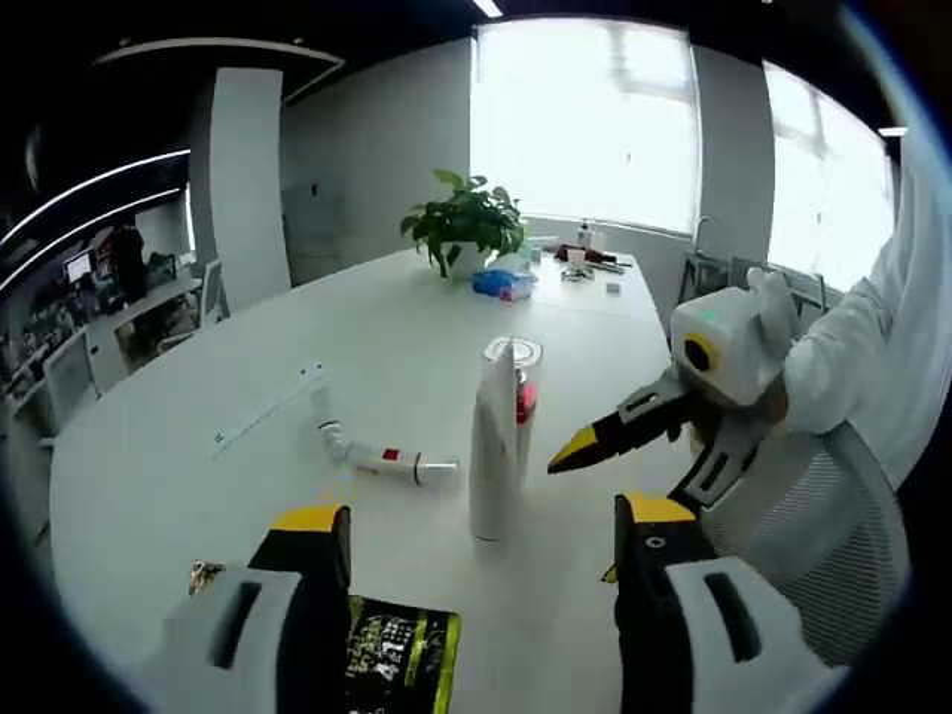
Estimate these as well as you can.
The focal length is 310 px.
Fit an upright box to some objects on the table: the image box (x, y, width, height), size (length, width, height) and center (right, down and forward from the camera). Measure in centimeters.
white tube: [469, 397, 40, 144]; [2.5, 0.7, 16.3]; [0.8, 10.4, 19.6] cm

